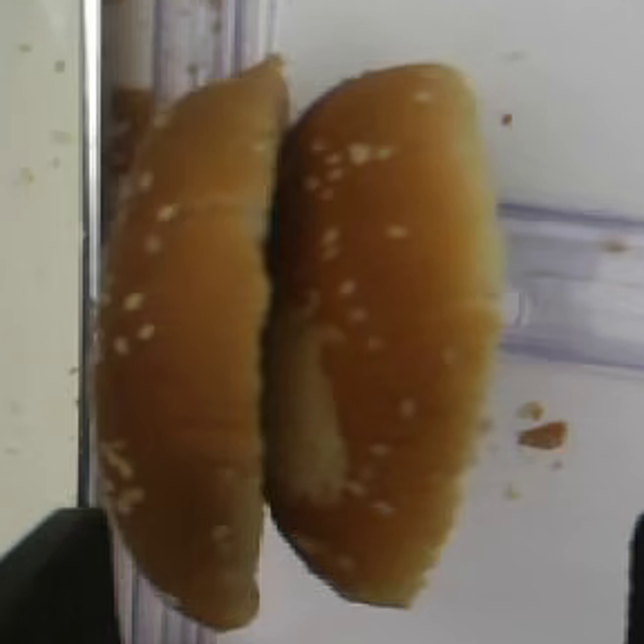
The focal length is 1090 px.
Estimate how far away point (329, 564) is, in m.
0.16
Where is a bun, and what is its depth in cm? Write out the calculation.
Position in the image: (385, 251)
Opposite edges: (370, 602), (396, 70)
Apparent span = √((396 - 370)² + (602 - 70)²) = 533 px
True span ≈ 7.9 cm
Distance = focal length × true span / apparent span = 1090 × 7.9 / 533 = 16.2 cm
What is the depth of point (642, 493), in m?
0.24
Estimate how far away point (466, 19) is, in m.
0.22
